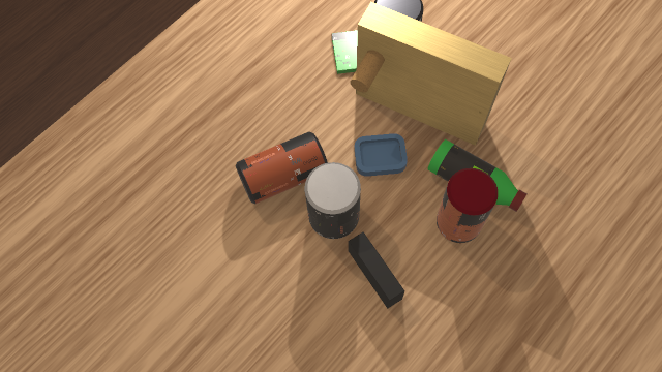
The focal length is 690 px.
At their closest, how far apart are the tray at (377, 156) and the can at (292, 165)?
Around 4.4 cm

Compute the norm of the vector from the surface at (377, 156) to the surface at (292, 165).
Around 13.9 cm

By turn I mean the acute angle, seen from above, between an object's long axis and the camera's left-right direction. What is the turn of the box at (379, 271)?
Around 57 deg

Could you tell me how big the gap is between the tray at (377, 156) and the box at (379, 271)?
Around 10.4 cm

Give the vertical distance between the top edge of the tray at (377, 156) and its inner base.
Around 0.8 cm

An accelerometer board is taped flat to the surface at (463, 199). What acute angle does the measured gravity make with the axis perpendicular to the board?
Around 0 deg

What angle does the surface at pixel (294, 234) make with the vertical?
Around 90 deg

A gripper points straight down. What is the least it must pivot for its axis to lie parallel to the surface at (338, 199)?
Around 90 deg

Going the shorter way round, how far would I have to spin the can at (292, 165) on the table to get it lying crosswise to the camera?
Around 25 deg

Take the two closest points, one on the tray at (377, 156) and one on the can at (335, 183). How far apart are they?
Around 4.0 cm

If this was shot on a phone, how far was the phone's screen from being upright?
Around 67 deg

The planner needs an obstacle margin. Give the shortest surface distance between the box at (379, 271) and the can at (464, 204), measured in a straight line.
Around 10.1 cm

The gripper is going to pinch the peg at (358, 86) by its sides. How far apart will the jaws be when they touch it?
Around 2.8 cm

